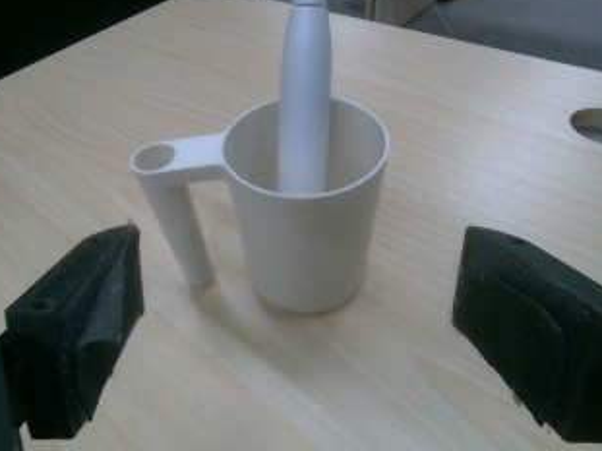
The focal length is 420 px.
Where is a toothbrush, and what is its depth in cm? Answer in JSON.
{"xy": [304, 82], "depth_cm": 18.7}
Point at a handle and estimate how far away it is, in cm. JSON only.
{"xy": [173, 206], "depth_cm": 20.2}
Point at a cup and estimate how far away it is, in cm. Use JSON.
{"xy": [310, 219], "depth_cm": 17.2}
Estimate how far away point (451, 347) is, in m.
0.218
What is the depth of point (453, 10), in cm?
170.5
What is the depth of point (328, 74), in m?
0.191
